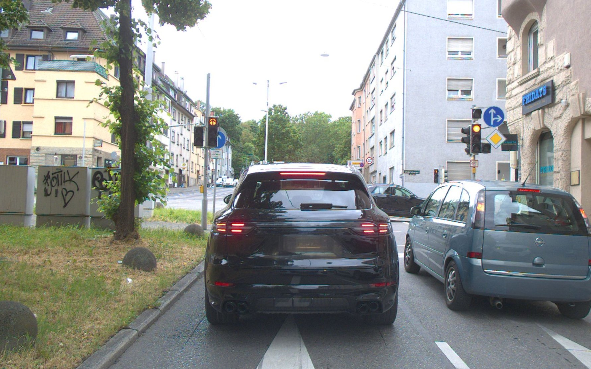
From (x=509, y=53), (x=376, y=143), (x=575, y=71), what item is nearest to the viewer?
(x=575, y=71)

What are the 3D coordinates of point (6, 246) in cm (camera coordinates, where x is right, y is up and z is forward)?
(-474, -96, 895)

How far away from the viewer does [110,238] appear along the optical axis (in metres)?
10.4

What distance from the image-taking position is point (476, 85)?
3608 centimetres

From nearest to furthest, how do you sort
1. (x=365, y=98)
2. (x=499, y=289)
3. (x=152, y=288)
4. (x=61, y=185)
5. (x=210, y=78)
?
(x=499, y=289)
(x=152, y=288)
(x=61, y=185)
(x=210, y=78)
(x=365, y=98)

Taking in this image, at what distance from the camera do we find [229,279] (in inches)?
193

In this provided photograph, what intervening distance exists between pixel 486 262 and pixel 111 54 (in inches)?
286

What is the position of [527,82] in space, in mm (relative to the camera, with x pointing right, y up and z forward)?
(7172, 3011, 16395)

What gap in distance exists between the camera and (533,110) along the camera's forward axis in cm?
1550

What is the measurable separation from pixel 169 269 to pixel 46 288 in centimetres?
221

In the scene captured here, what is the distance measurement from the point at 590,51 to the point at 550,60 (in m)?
2.10

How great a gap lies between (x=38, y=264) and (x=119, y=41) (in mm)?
4032

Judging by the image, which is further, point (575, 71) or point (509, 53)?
point (509, 53)

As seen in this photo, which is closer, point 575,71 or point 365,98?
point 575,71

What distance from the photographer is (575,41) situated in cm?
1359

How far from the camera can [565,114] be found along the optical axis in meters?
14.1

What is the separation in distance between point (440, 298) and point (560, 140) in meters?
8.98

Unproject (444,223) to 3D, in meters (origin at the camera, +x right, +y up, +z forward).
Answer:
(2.06, -0.52, 7.38)

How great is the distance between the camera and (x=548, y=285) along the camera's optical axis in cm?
606

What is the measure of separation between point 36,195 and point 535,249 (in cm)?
1104

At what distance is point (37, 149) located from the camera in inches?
1830

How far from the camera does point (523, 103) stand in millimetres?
16736
